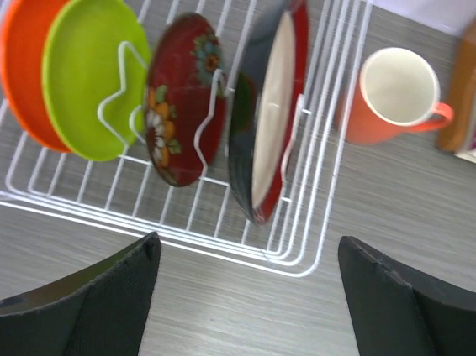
Assuming grippers parked at each side edge of the image and the closer one picks things up, will the right gripper pick up the orange mug?
[A] no
[B] yes
[B]
Which image direction, left or right, takes a centred tool away from the lime green plate @ (x=89, y=28)?
[A] left
[B] right
[B]
Compared with the left side of the image, does the right side show more or less of the orange mug?
[A] more
[B] less
[A]
Does moving the lime green plate @ (x=89, y=28) to the image centre require decreasing its x-coordinate?
[A] no
[B] yes
[A]
For the longest reach from an image edge to the orange plate @ (x=28, y=20), should the arm enter from the left or right edge?
[A] left
[B] right
[B]
